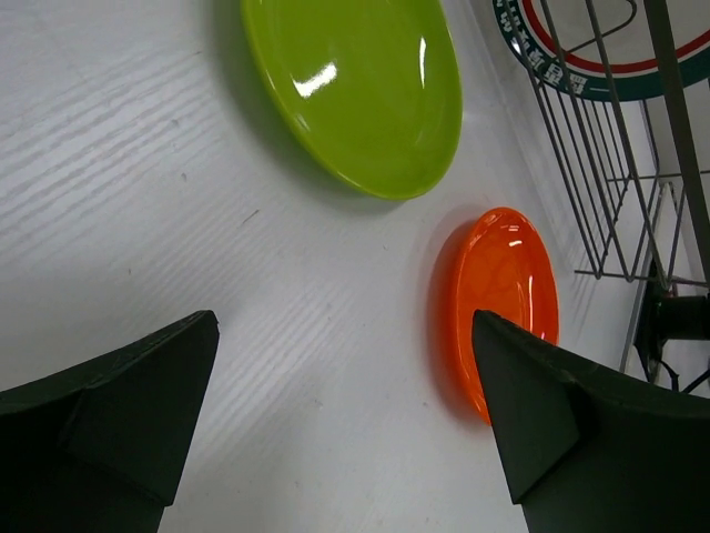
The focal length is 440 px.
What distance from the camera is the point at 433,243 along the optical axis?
0.875 ft

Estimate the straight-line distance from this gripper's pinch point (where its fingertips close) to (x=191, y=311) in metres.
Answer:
0.056

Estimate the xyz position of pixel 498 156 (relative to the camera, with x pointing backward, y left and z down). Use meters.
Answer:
(-0.334, -0.109, -0.090)

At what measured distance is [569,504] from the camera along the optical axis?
84 mm

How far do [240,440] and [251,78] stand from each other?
0.148 meters

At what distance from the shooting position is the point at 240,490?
0.167 metres

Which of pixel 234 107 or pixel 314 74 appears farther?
pixel 314 74

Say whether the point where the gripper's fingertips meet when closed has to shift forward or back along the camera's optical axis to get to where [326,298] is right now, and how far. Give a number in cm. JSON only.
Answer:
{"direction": "forward", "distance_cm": 5.5}

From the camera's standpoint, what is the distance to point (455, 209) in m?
0.286

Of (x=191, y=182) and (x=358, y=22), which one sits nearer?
(x=191, y=182)

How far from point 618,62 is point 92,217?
0.361 m

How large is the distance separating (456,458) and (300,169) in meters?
0.198

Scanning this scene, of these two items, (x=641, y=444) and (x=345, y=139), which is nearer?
(x=641, y=444)

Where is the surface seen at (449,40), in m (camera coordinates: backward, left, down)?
(-0.262, -0.056, -0.141)

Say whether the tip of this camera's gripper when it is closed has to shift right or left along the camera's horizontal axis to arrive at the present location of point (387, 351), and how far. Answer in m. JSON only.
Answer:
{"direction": "right", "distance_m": 0.022}

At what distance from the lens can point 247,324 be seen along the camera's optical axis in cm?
17.4

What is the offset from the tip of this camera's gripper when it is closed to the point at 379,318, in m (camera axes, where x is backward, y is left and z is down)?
(-0.079, -0.017, 0.008)

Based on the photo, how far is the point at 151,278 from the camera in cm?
14.9

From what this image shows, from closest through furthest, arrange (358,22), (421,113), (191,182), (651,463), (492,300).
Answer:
(651,463) → (191,182) → (358,22) → (421,113) → (492,300)

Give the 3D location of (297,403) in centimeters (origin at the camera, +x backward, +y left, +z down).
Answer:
(-18.9, 2.6, 5.7)

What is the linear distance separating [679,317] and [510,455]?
0.619 meters

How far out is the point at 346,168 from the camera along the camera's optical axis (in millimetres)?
201

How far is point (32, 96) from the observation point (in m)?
0.129

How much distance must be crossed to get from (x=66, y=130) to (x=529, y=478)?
6.47 inches

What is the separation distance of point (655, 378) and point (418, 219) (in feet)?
1.795

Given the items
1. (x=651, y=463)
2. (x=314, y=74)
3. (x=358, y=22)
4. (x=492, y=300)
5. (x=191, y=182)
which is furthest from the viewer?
(x=492, y=300)

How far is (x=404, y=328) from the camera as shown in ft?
0.794
